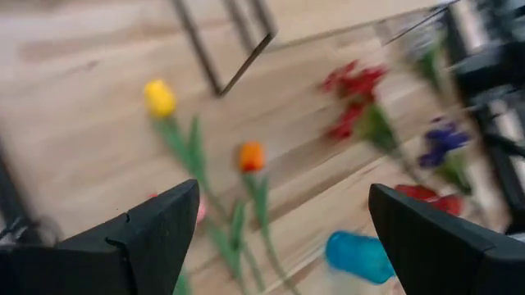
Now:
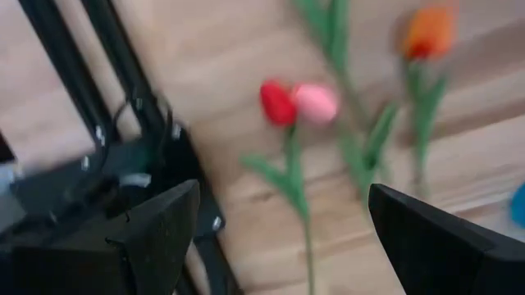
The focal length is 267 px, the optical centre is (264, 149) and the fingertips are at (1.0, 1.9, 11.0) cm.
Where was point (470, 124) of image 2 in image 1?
[290, 206]
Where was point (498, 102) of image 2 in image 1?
[298, 191]
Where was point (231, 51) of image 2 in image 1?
[116, 176]
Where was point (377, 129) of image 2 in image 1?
[235, 219]
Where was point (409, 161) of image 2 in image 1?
[261, 239]
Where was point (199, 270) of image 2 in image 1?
out of view
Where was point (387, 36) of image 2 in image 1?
[229, 159]
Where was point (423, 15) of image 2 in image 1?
[247, 147]
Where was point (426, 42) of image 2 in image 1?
[253, 161]
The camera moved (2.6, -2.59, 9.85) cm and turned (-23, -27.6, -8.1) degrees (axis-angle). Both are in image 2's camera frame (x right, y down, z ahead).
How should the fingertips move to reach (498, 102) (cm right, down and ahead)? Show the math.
Same point in image 1: (298, 191)
Lens distortion: too large to triangulate
Depth by eye ≈ 25.4 cm
Right of the camera ≈ 22.6 cm
Down from the camera ≈ -4.6 cm
From the fingertips = (right, down, depth) - fingertips = (22.6, -4.6, 25.4) - (1.0, 1.9, 11.0) = (21.6, -6.5, 14.4) cm
Would the fingertips close on that exact spot? no
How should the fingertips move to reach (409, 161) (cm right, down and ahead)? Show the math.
Same point in image 1: (261, 239)
Lens distortion: small
Corrected for the turn = (261, 239) rotated by (23, 27.6, 8.1) degrees = (391, 139)
Parallax in y = 139 - 161 = -22 px
Pixels from centre = 139 - 149 = -10 px
Depth = (focal length · move down - pixels from centre · move ahead) / parallax = (267 · (-2.59) - (-10) · 9.85) / (-22) = (-691.53 - (-98.5)) / (-22) = -593.03 / (-22) = 27.0 cm
Right of the camera ≈ 14.9 cm
Down from the camera ≈ 1.3 cm
From the fingertips = (right, down, depth) - fingertips = (14.9, 1.3, 27.0) - (1.0, 1.9, 11.0) = (13.9, -0.6, 16.0) cm
Would the fingertips close on that exact spot? no
